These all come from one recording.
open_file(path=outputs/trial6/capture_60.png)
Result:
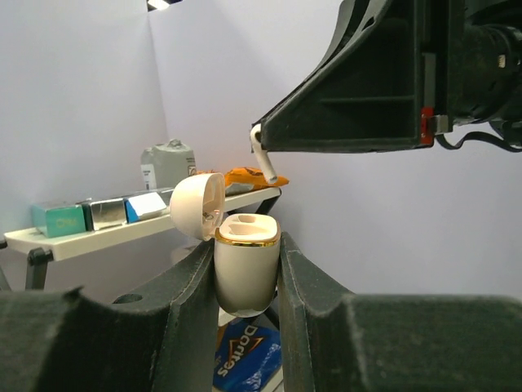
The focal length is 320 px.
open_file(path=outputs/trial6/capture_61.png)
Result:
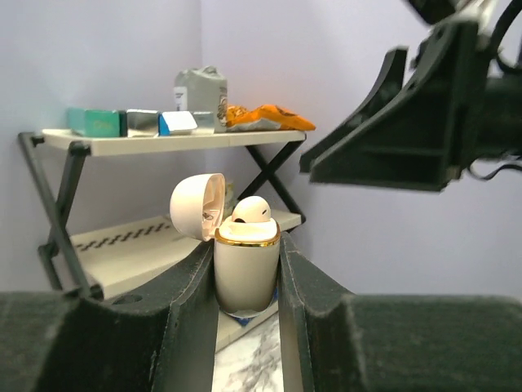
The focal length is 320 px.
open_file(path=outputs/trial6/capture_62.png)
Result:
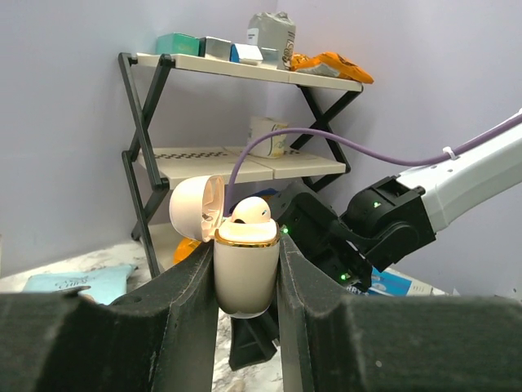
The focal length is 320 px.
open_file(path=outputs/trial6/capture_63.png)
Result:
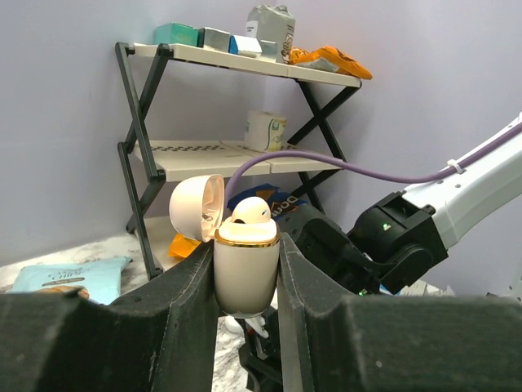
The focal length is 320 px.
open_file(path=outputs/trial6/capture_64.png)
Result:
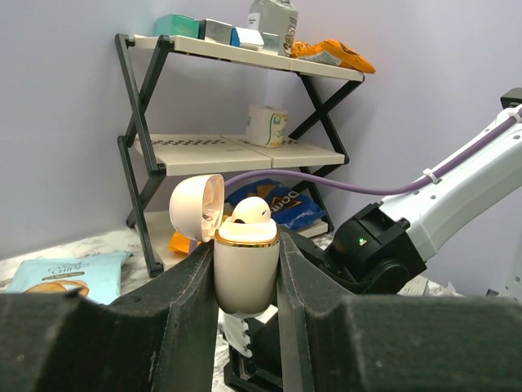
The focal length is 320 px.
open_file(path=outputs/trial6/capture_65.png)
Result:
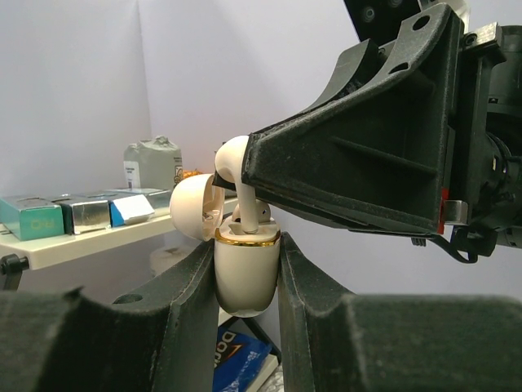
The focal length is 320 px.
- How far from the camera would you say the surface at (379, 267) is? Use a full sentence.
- From where the picture was taken, the surface at (379, 267) is about 715 millimetres away.
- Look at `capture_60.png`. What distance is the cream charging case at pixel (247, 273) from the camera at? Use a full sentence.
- The camera depth at the cream charging case at pixel (247, 273) is 95 millimetres.
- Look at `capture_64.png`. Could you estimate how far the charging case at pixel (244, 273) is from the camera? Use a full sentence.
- Relative to the camera, the charging case at pixel (244, 273) sits at a depth of 95 millimetres.
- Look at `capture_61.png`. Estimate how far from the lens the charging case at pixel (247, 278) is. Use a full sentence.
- From the look of it, the charging case at pixel (247, 278) is 92 millimetres from the camera.
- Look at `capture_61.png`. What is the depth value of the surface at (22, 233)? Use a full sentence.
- The z-distance from the camera to the surface at (22, 233) is 561 millimetres.
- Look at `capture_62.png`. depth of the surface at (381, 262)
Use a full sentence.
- The surface at (381, 262) lies at roughly 314 millimetres from the camera.
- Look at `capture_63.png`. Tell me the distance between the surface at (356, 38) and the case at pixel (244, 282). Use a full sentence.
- The Euclidean distance from the surface at (356, 38) to the case at pixel (244, 282) measures 897 millimetres.
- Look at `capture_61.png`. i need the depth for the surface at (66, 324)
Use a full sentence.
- The surface at (66, 324) sits 32 millimetres from the camera.
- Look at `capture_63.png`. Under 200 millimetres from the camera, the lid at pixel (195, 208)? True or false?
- True
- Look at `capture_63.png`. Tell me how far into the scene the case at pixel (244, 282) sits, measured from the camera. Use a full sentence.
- The distance from the camera to the case at pixel (244, 282) is 89 millimetres.
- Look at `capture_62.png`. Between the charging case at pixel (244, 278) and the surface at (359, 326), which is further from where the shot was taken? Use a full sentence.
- For the surface at (359, 326) versus the charging case at pixel (244, 278), the deeper object is the charging case at pixel (244, 278).
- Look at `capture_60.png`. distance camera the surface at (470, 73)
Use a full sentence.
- The camera sees the surface at (470, 73) at a depth of 180 millimetres.
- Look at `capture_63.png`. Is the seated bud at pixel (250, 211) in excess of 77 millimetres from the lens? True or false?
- True
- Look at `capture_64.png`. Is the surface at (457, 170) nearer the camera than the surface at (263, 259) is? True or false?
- False
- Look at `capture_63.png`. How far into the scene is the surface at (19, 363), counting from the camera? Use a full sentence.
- The surface at (19, 363) sits 29 millimetres from the camera.
